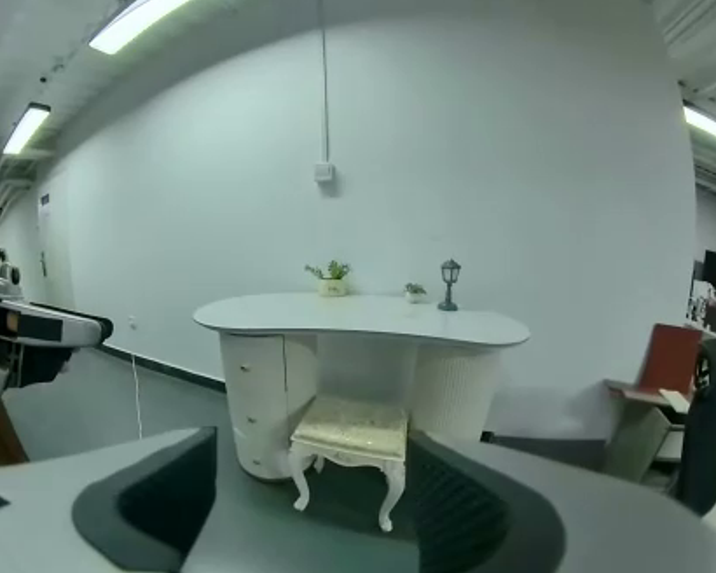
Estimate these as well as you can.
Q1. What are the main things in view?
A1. White curved desk, stool with patterned seat, two potted plants, lantern ornament, wall box with a cord, ceiling lights, gripper jaws

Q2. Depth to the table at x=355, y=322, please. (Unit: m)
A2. 0.89m

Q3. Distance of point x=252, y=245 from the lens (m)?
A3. 1.46m

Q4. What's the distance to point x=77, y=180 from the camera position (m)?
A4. 1.81m

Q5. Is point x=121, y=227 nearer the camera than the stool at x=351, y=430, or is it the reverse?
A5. the stool at x=351, y=430

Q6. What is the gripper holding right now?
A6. Nothing

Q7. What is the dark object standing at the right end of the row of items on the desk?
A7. It is a small lantern-shaped ornament that looks like a street lamp.

